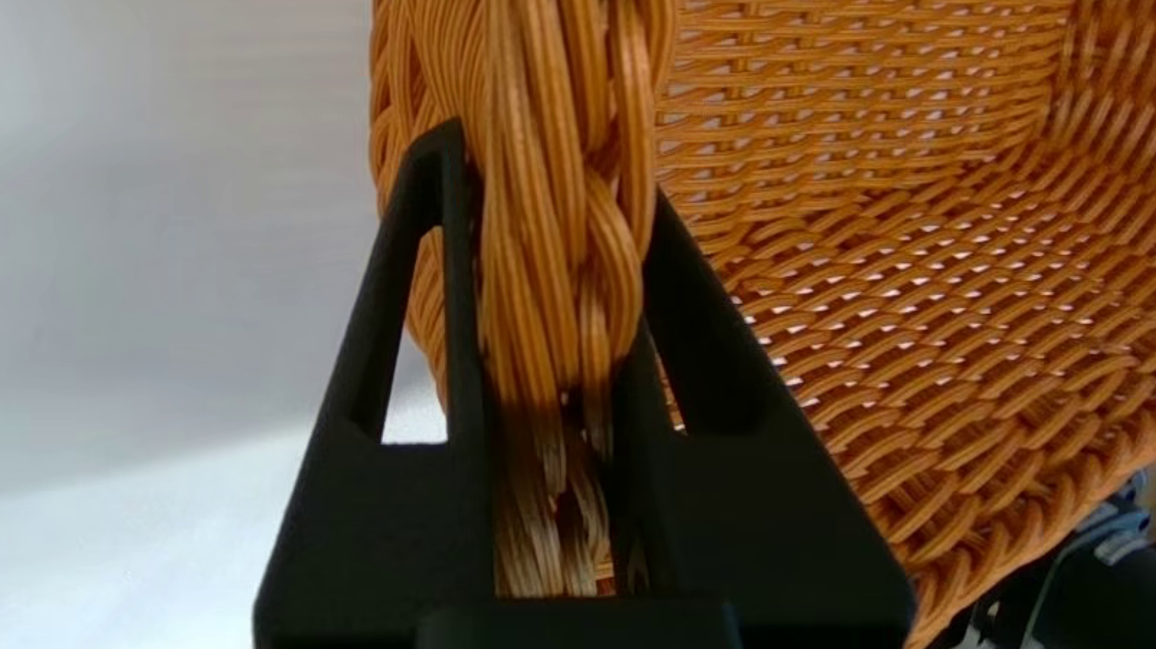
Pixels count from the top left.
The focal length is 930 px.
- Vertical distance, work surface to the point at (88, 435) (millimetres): 0
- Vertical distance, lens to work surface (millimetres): 214
